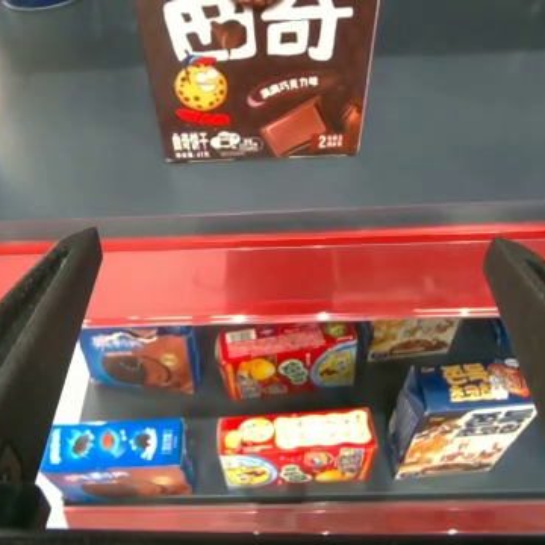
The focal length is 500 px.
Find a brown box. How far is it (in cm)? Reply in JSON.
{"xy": [258, 68], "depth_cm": 19.8}
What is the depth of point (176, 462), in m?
0.456
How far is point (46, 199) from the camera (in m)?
0.223
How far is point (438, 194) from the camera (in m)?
0.211
